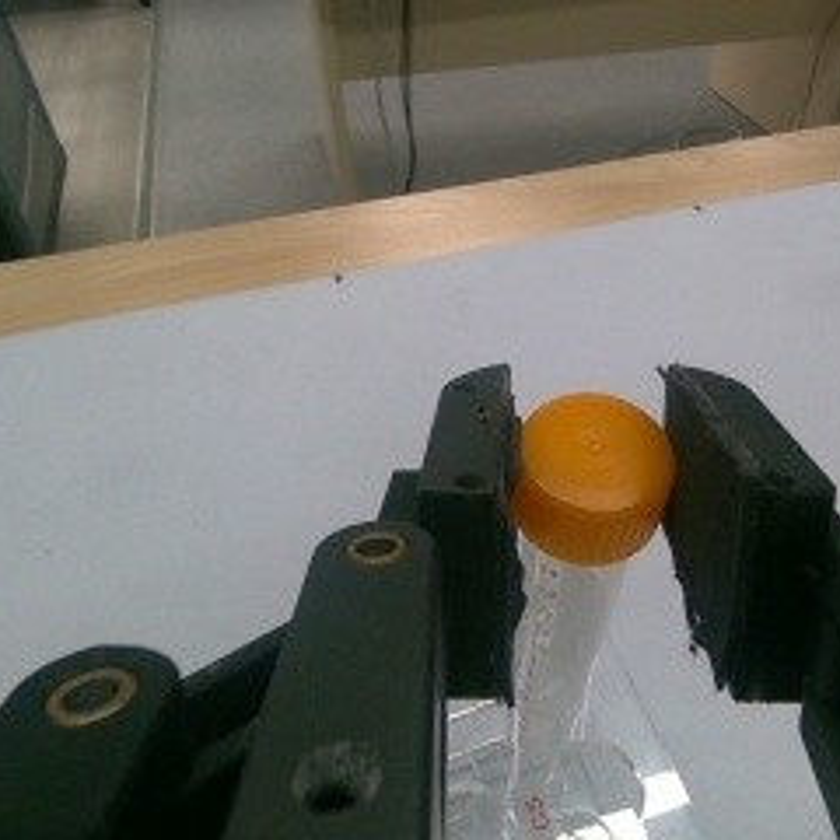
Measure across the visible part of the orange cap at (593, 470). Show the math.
Actual span ≈ 2.1 cm
Endpoints: (571, 561), (611, 402)
Span in the image = √((611 - 571)² + (561 - 402)²) = 164 px
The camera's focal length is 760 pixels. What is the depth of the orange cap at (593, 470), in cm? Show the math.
Distance from the camera = focal length × actual span / span in the image = 760 × 2.1 / 164 = 9.7 cm
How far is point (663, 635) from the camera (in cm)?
23.6
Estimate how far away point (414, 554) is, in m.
0.071
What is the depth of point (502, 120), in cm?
207.8
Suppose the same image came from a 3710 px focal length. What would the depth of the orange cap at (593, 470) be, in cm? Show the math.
Distance from the camera = focal length × actual span / span in the image = 3710 × 2.1 / 164 = 47.5 cm
